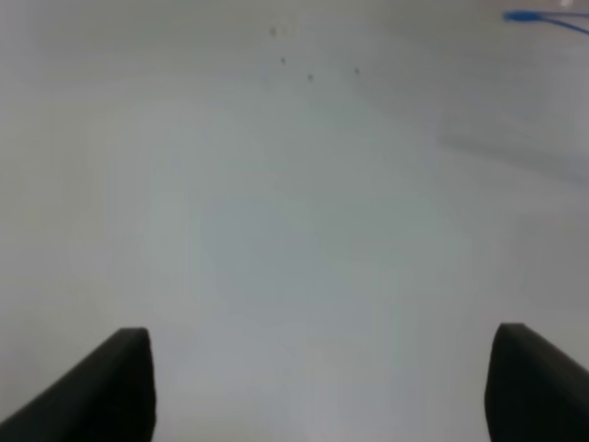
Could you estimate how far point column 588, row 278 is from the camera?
Depth: 40.3 centimetres.
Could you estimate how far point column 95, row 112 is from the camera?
Depth: 42.8 centimetres.
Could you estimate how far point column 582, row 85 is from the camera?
Depth: 44.1 centimetres.
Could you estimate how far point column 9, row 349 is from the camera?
Depth: 38.5 centimetres.
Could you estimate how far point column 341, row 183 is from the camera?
Depth: 41.7 centimetres.
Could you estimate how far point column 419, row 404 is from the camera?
Depth: 38.0 centimetres.
